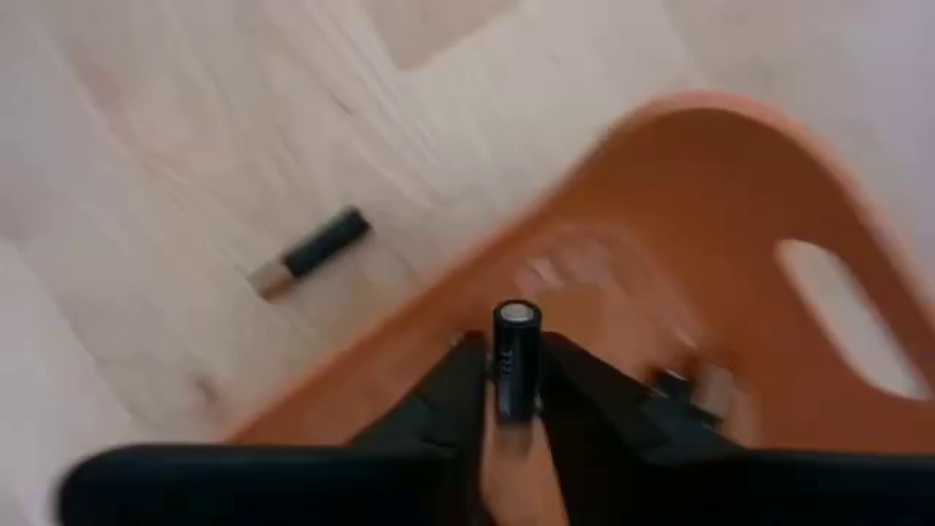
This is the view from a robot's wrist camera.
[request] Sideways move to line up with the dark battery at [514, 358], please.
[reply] 2 millimeters left, approximately.
